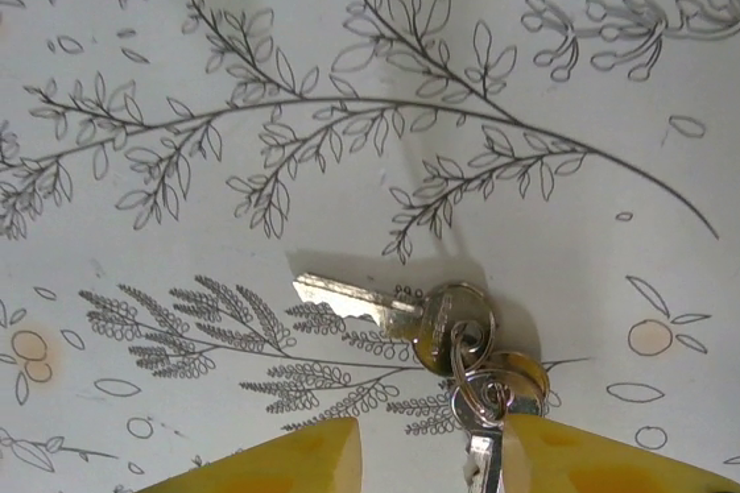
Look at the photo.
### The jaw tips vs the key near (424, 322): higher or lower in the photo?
lower

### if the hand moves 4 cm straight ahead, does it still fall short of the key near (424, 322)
no

